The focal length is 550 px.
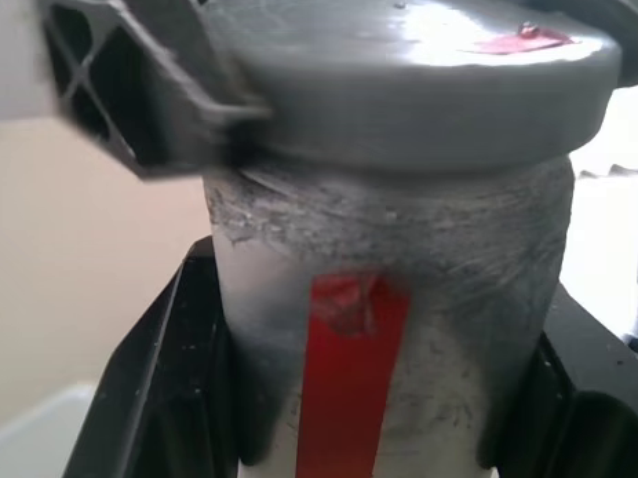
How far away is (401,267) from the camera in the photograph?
0.055m

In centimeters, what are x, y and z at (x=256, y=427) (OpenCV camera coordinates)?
(-0.8, 2.4, 7.0)

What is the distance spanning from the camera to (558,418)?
63 millimetres

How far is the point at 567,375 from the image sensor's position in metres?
0.062

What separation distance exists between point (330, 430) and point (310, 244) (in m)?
0.022

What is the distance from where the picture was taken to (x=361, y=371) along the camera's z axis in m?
0.058

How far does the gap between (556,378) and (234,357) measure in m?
0.038

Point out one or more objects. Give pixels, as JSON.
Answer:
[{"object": "small clear cylindrical jar", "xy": [386, 332]}]

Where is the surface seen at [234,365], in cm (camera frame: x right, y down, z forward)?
(-1.0, 1.6, 6.8)

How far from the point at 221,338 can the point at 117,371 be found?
1.2 centimetres

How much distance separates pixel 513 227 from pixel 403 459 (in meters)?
0.031

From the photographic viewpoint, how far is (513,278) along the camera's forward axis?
2.30 inches

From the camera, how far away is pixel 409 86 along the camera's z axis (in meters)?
0.051

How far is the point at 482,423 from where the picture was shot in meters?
0.067

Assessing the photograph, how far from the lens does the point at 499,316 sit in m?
0.059
